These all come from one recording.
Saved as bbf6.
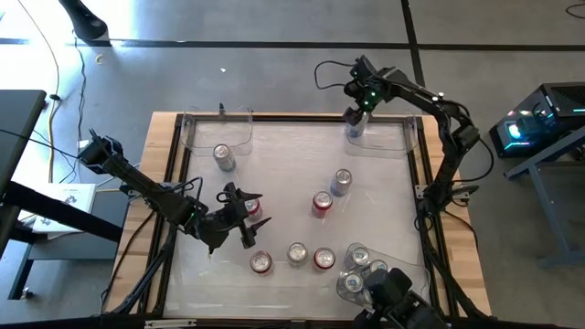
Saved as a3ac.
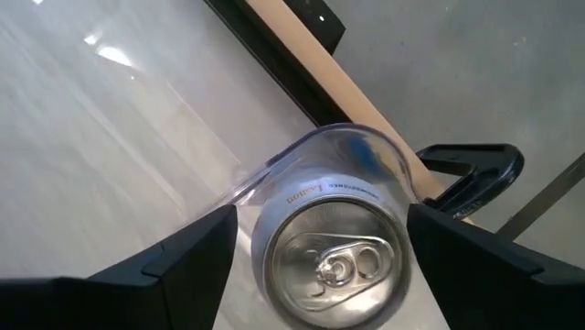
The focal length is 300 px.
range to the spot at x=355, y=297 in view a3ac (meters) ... 0.093
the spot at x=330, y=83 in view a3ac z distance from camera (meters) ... 0.221
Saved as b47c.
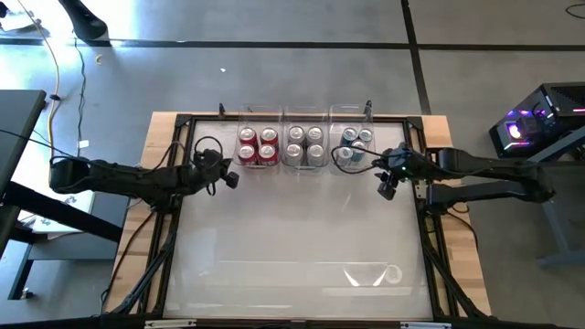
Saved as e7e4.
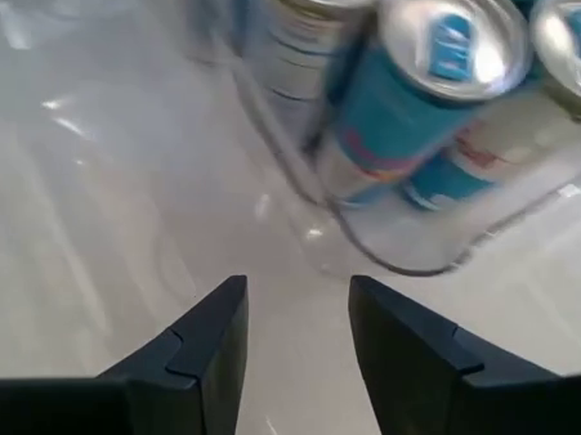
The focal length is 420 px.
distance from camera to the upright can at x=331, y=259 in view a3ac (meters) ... 0.091
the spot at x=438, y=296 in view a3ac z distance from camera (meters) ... 0.088
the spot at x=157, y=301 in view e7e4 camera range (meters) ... 0.242
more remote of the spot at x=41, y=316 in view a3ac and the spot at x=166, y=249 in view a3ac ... spot at x=166, y=249 in view a3ac
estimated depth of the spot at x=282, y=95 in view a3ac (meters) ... 0.231
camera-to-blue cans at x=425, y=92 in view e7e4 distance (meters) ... 0.153
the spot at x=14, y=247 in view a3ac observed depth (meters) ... 0.227
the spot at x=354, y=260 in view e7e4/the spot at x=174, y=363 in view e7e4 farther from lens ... spot at x=354, y=260 in view e7e4
